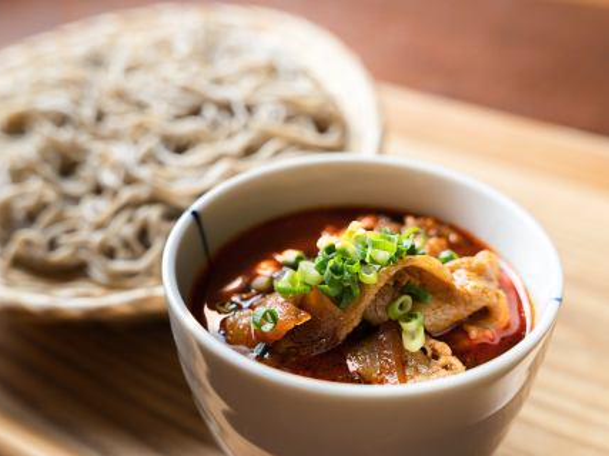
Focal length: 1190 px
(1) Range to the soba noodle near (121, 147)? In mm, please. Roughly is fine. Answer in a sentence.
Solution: It's roughly 573 mm from the lens.
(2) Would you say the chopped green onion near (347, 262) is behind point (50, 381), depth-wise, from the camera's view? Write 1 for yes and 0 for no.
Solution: 0
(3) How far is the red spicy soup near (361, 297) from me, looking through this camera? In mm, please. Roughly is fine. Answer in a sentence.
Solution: Its depth is about 359 mm.
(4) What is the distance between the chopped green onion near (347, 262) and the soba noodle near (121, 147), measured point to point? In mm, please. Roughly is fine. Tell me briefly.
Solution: Close to 236 mm.
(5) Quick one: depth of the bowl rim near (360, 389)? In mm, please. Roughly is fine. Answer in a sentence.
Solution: I'd estimate 332 mm.
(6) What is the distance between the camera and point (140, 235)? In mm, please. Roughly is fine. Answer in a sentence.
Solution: Its depth is about 545 mm.
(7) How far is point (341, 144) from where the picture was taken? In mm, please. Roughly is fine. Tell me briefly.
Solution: Around 563 mm.
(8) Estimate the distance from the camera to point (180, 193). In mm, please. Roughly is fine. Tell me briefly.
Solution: 540 mm or so.
